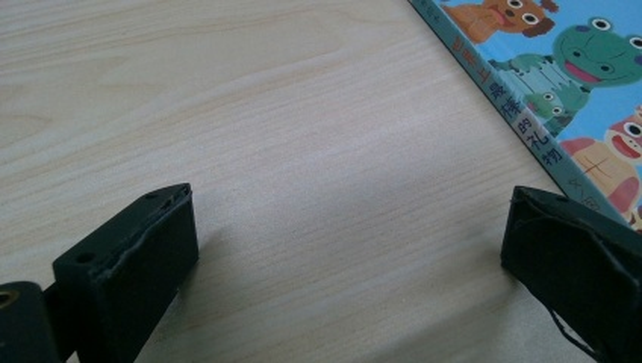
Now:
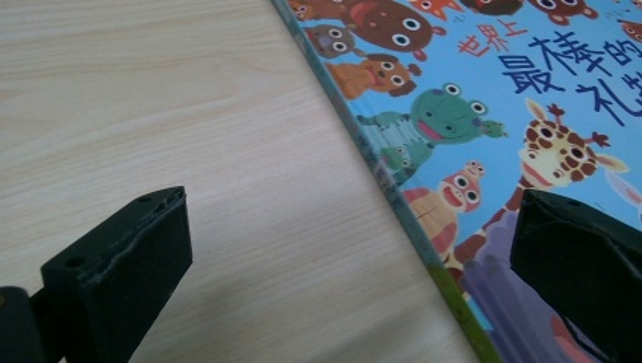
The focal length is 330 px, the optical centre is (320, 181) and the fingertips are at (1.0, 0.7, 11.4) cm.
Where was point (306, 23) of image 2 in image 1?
out of view
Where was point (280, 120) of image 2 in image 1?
[397, 71]
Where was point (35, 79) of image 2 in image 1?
[140, 45]
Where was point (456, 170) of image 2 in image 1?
[625, 116]
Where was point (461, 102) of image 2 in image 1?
[615, 37]
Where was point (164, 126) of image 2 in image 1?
[271, 84]
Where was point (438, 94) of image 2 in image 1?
[584, 31]
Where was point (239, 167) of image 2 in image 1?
[359, 122]
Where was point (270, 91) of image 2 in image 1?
[380, 42]
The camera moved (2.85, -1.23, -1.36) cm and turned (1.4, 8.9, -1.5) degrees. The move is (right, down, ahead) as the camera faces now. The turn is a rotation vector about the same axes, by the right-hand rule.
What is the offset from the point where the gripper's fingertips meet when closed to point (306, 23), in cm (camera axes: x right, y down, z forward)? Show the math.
Same point in image 1: out of view, so can't triangulate
Depth ≈ 17.9 cm
Right of the camera = (x - centre x) × depth / focal length = (306 - 320) × 17.9 / 330 = -0.8 cm
Down from the camera = (y - centre y) × depth / focal length = (23 - 181) × 17.9 / 330 = -8.6 cm
Offset = (right, down, depth) - fingertips = (-0.8, -8.6, 17.9) - (1.0, 0.7, 11.4) = (-1.8, -9.3, 6.5) cm
Would the fingertips close on that exact spot? no
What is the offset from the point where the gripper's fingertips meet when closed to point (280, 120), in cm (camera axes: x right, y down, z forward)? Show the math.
Same point in image 1: (397, 71)
Lens distortion: small
With the camera's turn undone = (397, 71) rotated by (-1.4, -8.9, 1.5) degrees = (347, 84)
Shift in x = 347 - 280 = 67 px
Pixels from centre = 347 - 320 = 27 px
Depth = (focal length × move right - pixels from centre × move ahead) / shift = (330 × 2.85 - 27 × (-1.36)) / 67 = (940.5 - (-36.72)) / 67 = 977.22 / 67 = 14.6 cm
Right of the camera = (x - centre x) × depth / focal length = (280 - 320) × 14.6 / 330 = -1.8 cm
Down from the camera = (y - centre y) × depth / focal length = (120 - 181) × 14.6 / 330 = -2.7 cm
Offset = (right, down, depth) - fingertips = (-1.8, -2.7, 14.6) - (1.0, 0.7, 11.4) = (-2.8, -3.4, 3.2) cm
Would the fingertips close on that exact spot? no
